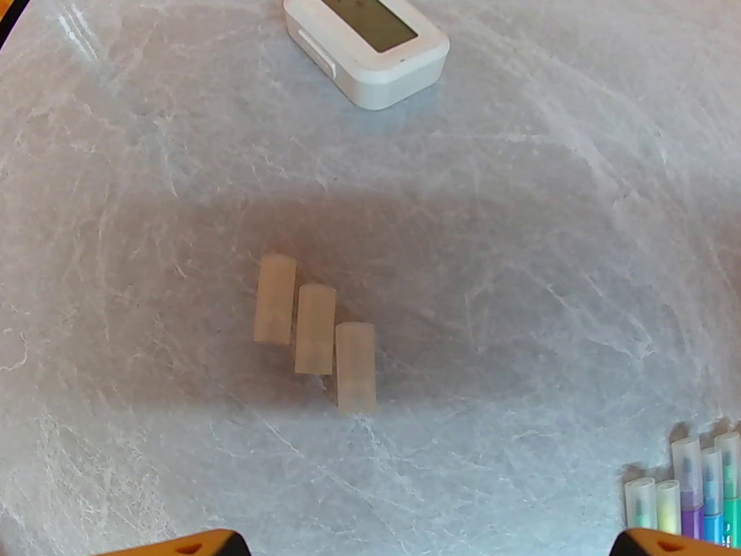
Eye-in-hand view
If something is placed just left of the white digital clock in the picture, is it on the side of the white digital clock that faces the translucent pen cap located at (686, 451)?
No.
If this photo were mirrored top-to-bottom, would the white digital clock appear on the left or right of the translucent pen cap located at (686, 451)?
Left.
